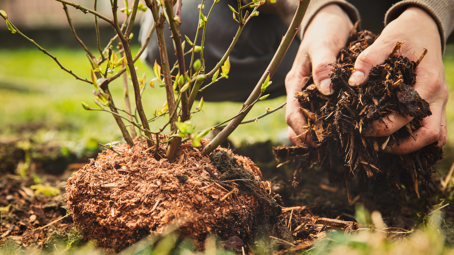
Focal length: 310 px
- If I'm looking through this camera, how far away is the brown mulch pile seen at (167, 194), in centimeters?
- It's roughly 30.0 cm from the lens.
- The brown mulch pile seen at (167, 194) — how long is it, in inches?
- Roughly 8.3 in at its longest.
